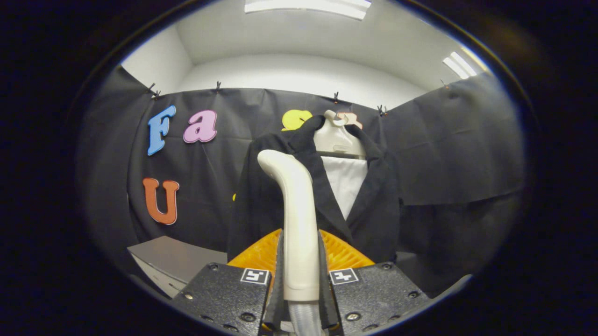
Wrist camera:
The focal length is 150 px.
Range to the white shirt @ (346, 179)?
311 millimetres.
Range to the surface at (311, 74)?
966 millimetres.
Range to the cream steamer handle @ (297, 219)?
120 millimetres.
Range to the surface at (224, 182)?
664 millimetres.
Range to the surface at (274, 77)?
888 millimetres.
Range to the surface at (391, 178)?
316 millimetres.
